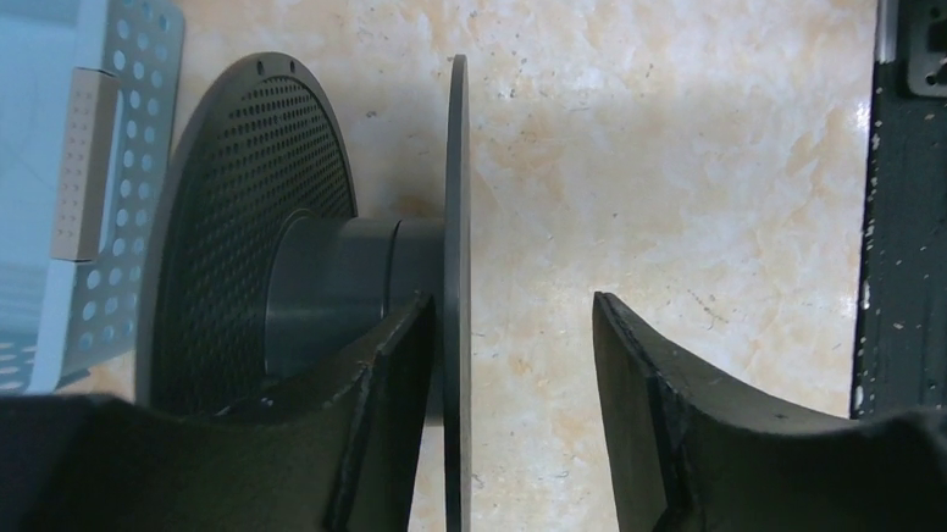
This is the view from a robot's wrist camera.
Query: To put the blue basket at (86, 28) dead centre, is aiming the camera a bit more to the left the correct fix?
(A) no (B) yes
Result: (B) yes
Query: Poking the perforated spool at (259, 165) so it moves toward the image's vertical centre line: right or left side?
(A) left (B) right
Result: (A) left
